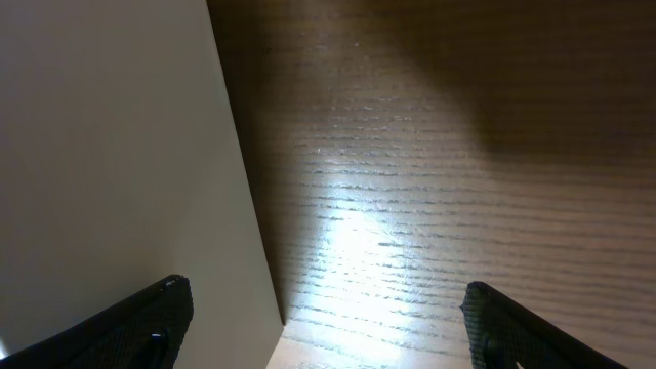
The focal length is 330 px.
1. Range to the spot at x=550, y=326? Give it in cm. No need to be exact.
7cm
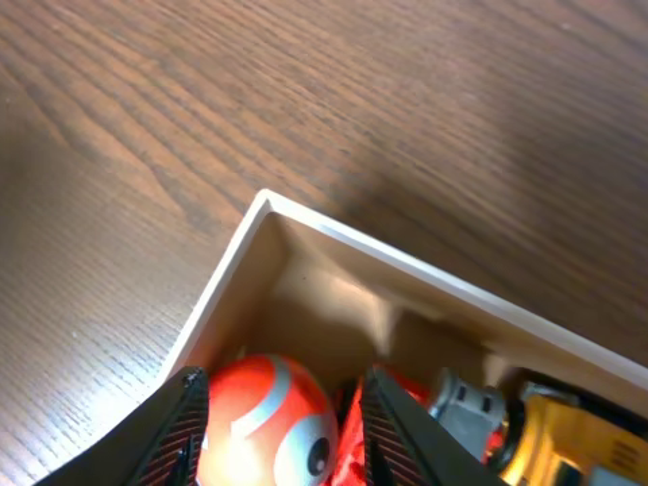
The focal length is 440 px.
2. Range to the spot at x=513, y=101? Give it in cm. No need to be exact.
24cm
